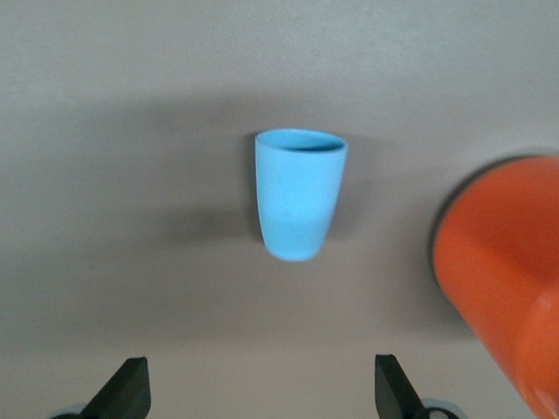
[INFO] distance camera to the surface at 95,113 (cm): 35
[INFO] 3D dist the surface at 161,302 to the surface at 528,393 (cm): 34
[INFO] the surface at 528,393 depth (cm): 23
